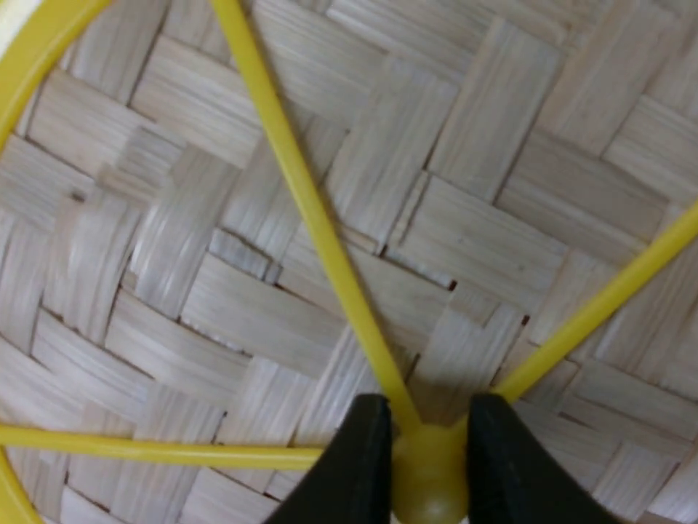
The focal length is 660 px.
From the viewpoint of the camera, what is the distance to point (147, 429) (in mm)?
134

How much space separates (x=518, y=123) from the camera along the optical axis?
113mm

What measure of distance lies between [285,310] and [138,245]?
28 mm

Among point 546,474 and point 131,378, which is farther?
point 131,378

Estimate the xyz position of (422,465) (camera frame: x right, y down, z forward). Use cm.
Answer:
(1.2, 3.4, 10.8)

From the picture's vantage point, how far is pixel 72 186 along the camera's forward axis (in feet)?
0.409

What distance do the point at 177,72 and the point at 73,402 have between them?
0.219ft

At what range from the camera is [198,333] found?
4.94 inches

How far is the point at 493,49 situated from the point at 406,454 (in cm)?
7.0

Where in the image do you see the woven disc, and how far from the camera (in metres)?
(478,239), 0.116 metres

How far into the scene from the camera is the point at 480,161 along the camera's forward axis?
0.376ft

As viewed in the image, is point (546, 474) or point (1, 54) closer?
point (546, 474)

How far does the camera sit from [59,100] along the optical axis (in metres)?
0.123

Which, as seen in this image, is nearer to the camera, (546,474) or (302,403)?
(546,474)

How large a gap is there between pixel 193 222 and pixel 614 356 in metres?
0.078

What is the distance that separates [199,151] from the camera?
0.120 m

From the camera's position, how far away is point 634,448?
11.4 centimetres

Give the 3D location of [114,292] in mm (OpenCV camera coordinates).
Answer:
(-43, 6, 125)
